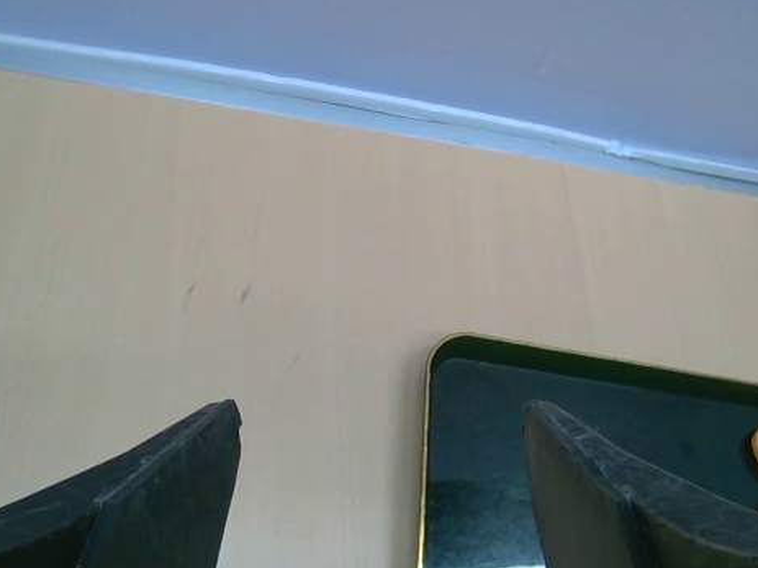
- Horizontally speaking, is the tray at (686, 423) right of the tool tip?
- yes
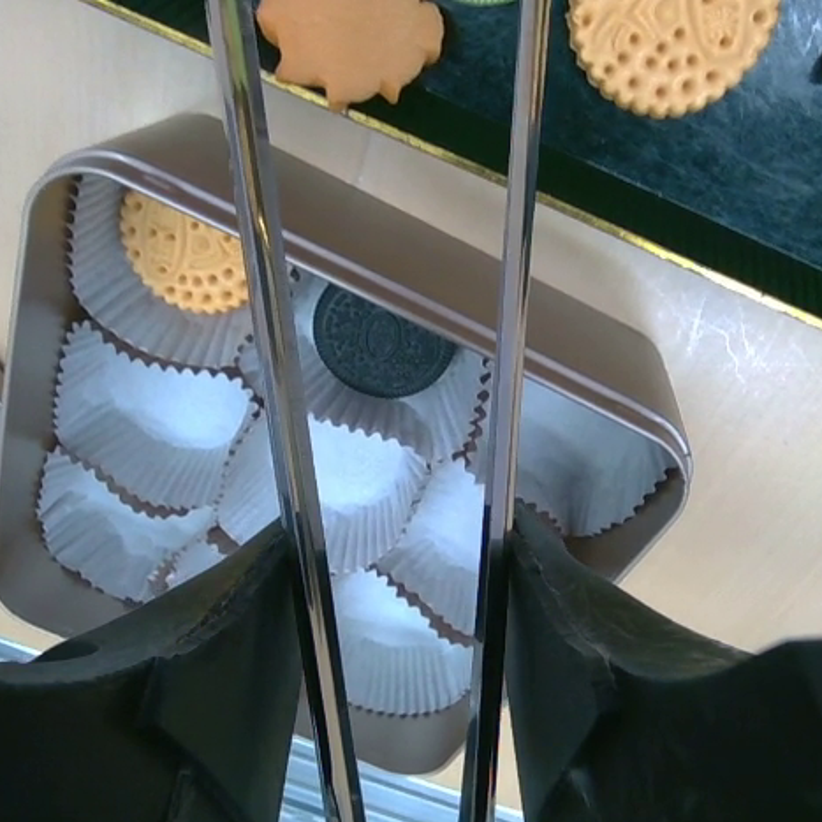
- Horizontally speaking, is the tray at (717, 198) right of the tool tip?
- yes
